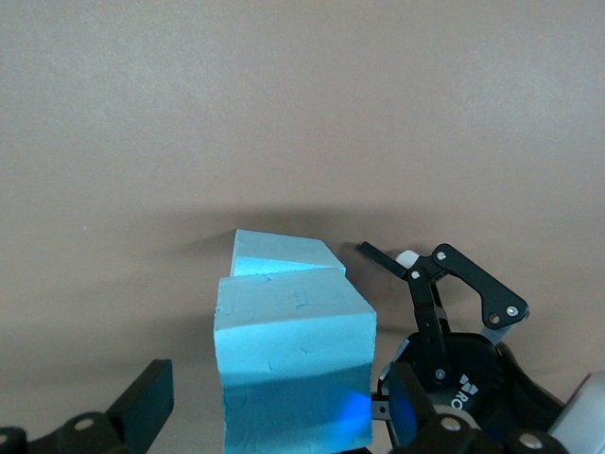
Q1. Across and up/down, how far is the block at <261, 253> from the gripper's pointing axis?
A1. left: 1.4 centimetres / up: 4.7 centimetres

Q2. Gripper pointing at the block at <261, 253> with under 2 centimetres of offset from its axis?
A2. no

